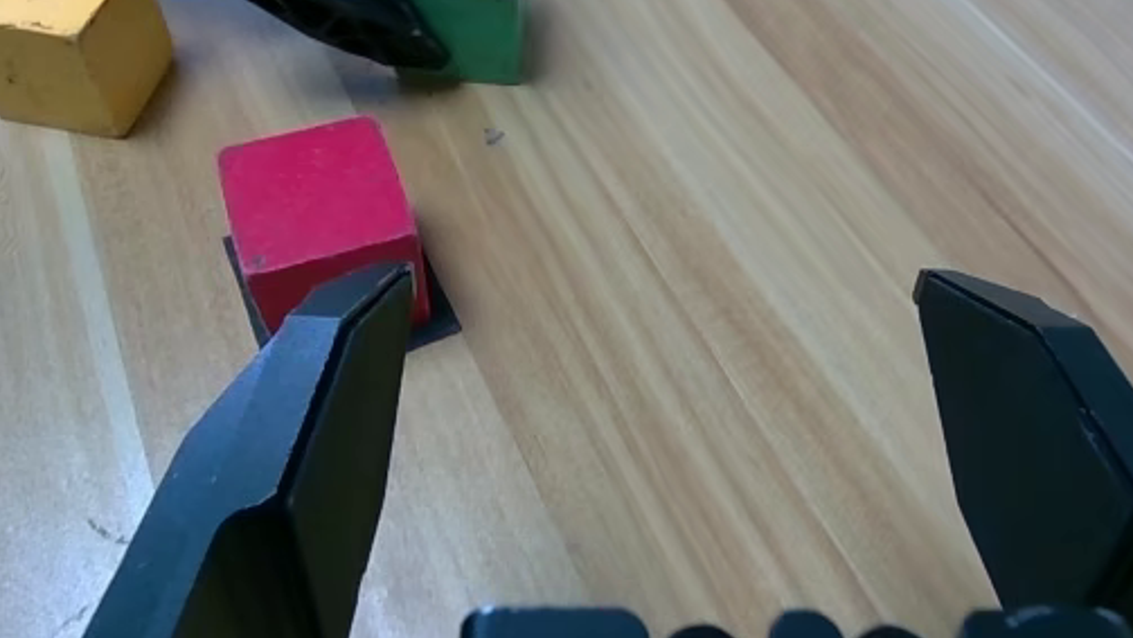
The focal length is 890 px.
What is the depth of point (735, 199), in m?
0.266
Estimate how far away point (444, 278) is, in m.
0.243
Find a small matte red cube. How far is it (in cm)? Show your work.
Position in the image: (316, 199)
Opposite edges: (238, 255), (411, 214)
Apparent size = √((411 - 238)² + (255 - 214)²) = 178 px
Actual size ≈ 3.9 cm
Depth = focal length · actual size / apparent size = 890 · 3.9 / 178 = 19.5 cm
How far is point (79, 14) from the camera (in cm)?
23.5
